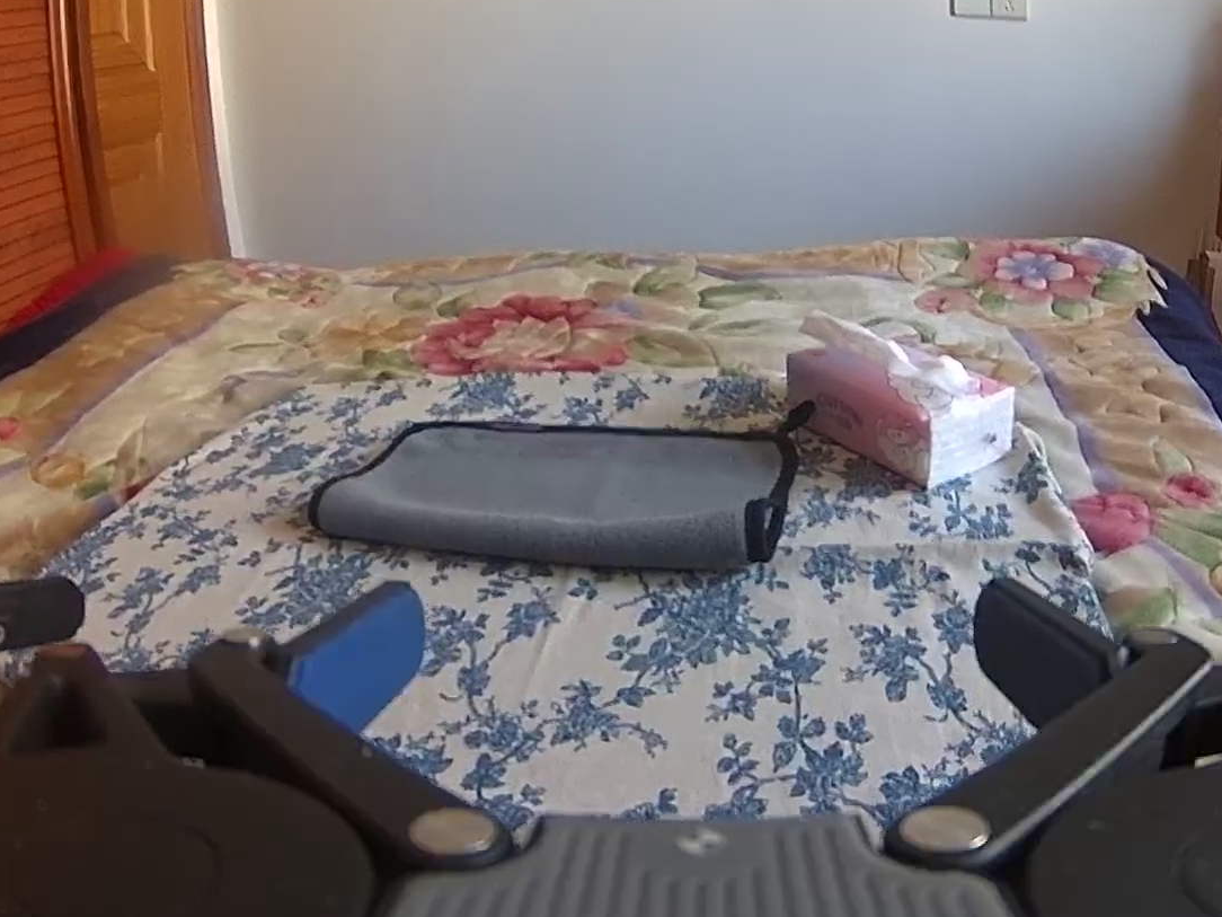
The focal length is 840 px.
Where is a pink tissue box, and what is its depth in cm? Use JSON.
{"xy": [903, 413], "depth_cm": 55.4}
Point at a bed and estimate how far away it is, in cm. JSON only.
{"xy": [1207, 554], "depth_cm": 49.5}
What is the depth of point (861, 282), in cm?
104.7
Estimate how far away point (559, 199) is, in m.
1.949
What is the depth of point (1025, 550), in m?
0.464
